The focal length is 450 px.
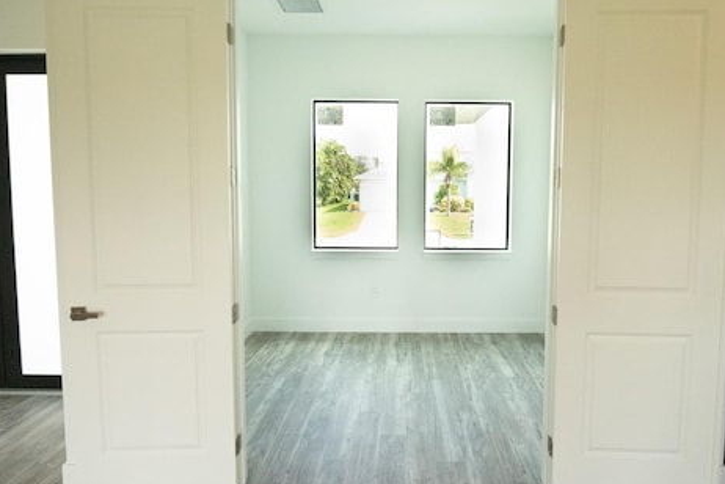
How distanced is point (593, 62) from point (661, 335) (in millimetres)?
1353

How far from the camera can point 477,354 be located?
14.2 feet

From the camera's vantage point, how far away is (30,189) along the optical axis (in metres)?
3.62

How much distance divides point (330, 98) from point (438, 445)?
3.44 m

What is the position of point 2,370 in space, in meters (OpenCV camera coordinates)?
(-2.77, 0.98, 3.83)

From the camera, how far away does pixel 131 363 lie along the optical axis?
2.35 meters

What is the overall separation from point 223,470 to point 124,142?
168 centimetres

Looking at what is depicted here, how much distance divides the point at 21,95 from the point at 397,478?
3751mm

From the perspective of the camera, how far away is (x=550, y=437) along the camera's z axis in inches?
91.2

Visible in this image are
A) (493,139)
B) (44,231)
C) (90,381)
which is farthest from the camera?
(493,139)

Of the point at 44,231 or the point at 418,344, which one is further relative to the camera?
the point at 418,344

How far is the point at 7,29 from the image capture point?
11.1 feet

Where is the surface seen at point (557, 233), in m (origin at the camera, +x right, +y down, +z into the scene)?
(0.96, -0.04, 2.14)

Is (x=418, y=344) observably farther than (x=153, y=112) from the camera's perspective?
Yes

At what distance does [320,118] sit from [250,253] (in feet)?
5.34

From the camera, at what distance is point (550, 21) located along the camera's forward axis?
13.3 ft

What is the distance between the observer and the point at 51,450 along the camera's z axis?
302cm

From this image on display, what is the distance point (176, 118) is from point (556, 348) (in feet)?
7.01

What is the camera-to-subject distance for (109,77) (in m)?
2.19

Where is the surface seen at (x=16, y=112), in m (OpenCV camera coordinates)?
(-2.56, -0.97, 3.56)

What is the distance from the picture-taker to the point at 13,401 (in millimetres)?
3692

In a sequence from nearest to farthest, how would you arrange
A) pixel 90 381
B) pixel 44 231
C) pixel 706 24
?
pixel 706 24, pixel 90 381, pixel 44 231

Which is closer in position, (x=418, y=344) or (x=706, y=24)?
(x=706, y=24)
